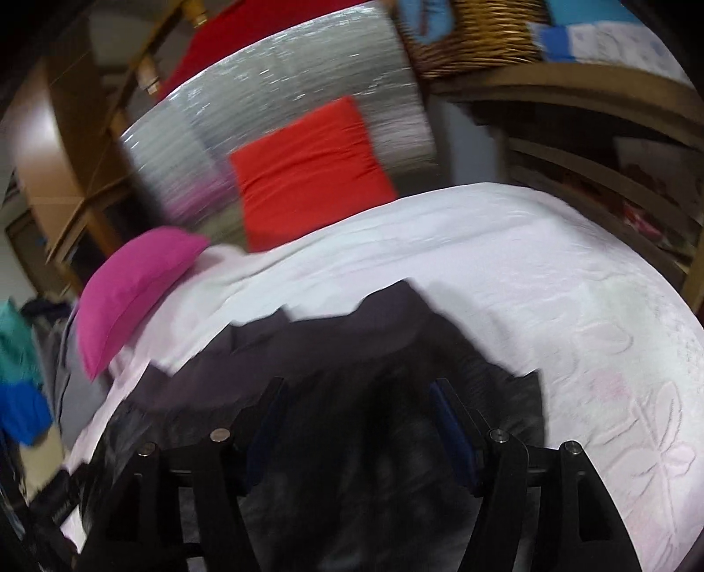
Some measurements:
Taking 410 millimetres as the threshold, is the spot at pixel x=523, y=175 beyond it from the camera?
Yes
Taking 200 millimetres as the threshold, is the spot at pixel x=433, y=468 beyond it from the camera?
No
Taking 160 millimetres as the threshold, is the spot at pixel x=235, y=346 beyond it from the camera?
Yes
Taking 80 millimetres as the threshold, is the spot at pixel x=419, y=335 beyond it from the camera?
Yes
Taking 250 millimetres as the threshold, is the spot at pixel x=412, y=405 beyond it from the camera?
No
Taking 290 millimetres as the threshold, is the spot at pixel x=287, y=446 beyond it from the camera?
No
